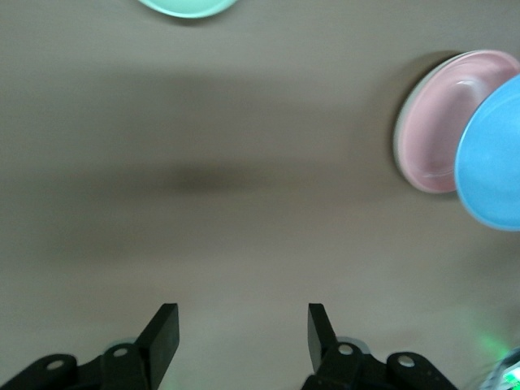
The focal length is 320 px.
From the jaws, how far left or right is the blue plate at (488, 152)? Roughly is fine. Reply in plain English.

About 33 centimeters right.

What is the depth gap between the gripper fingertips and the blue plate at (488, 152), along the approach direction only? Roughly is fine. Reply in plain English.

Approximately 29 centimeters.

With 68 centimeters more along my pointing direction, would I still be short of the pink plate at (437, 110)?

no

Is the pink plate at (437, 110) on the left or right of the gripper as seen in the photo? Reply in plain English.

Right!

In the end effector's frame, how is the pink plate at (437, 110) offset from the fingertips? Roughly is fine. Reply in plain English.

Move the gripper 25 centimeters right, 16 centimeters up and 28 centimeters forward.

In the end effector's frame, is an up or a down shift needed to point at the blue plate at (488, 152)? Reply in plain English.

In the gripper frame, the vertical direction toward the blue plate at (488, 152) is up.

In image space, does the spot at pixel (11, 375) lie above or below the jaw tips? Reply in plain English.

The spot at pixel (11, 375) appears below the jaw tips in the photo.

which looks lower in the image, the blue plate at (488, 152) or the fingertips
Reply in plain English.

In the image, the fingertips appear lower than the blue plate at (488, 152).

